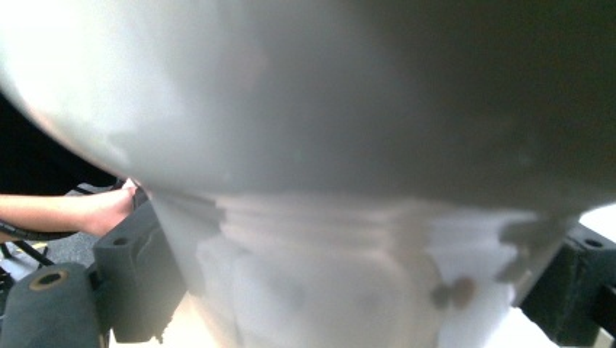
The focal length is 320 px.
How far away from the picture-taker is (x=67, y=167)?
1413 millimetres

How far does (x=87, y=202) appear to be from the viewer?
1.259ft

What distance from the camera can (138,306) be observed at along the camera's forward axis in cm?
6.7

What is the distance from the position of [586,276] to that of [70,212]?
463 mm

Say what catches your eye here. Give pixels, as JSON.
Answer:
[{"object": "tumbler", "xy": [349, 180]}]

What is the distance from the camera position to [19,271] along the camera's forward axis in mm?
1333

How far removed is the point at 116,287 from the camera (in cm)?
6.6

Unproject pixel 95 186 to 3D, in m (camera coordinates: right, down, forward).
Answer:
(-1.024, 0.061, 1.513)

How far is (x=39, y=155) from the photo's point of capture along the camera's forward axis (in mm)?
1317

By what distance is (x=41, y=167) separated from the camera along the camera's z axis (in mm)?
1331

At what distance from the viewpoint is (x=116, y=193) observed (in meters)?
0.391

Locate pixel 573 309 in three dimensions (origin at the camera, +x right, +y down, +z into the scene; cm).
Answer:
(5.5, 2.8, 6.5)
